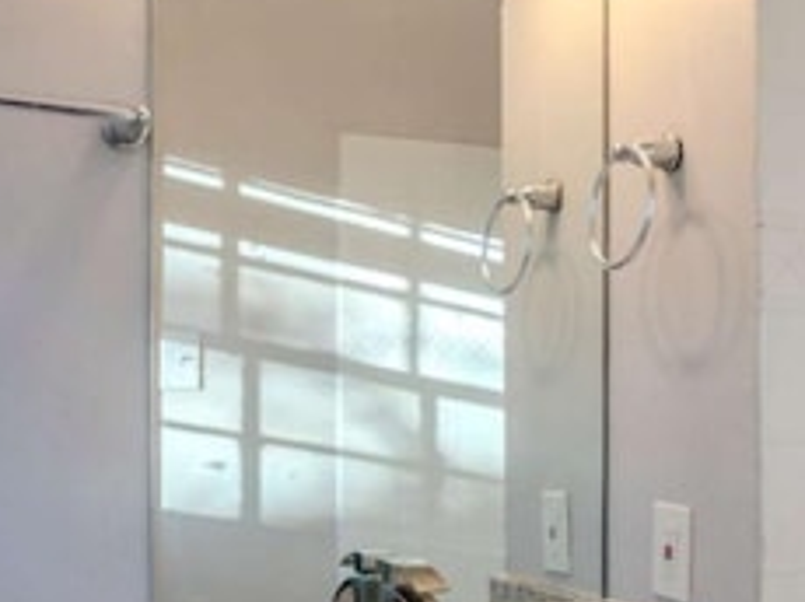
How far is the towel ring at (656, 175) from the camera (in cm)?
150.2
